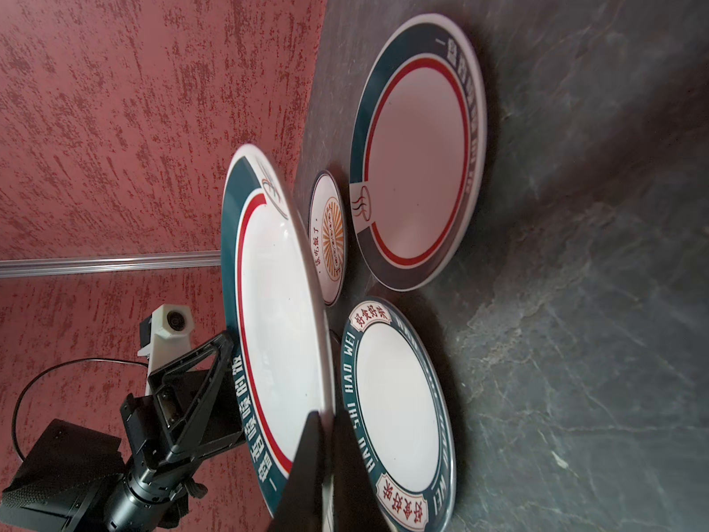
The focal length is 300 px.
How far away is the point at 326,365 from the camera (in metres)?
0.086

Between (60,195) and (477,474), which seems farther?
(60,195)

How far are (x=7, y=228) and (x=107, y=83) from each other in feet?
1.673

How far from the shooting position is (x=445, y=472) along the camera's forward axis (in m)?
0.211

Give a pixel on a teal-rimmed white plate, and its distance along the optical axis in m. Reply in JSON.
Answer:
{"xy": [281, 322], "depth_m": 0.158}

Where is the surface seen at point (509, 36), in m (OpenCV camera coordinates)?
(0.079, -0.111, 0.161)

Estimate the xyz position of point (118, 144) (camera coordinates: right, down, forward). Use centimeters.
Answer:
(-45.9, -22.1, 52.8)

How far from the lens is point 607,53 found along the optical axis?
0.406 feet

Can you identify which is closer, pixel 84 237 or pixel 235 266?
pixel 235 266

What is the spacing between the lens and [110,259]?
811 mm

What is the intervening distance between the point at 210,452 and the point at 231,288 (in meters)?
0.129

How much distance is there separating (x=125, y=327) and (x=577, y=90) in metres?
1.001

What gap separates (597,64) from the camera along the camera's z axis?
12.7cm

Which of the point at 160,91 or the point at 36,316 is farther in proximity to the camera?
the point at 36,316

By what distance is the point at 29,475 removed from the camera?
205 mm

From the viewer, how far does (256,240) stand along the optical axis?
173 mm

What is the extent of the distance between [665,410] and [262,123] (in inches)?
25.09

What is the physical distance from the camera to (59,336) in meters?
0.713
